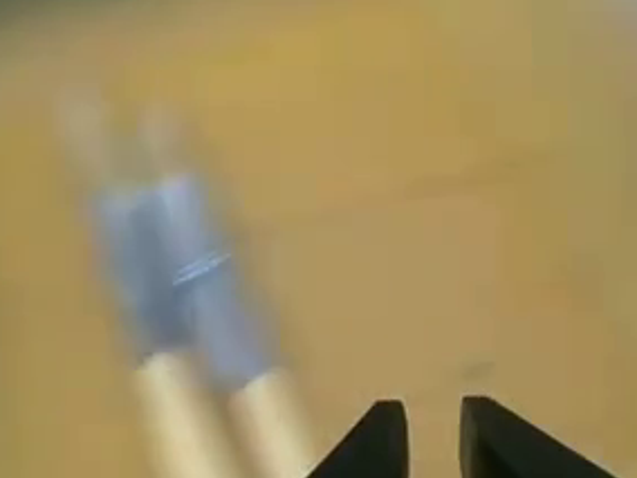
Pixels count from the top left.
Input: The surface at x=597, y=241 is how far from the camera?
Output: 202 mm
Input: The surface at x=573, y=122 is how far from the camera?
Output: 220 mm
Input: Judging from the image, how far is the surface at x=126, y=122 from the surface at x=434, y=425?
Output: 137 mm
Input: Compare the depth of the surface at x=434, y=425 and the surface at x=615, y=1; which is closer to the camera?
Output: the surface at x=434, y=425
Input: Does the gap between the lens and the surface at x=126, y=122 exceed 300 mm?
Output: no
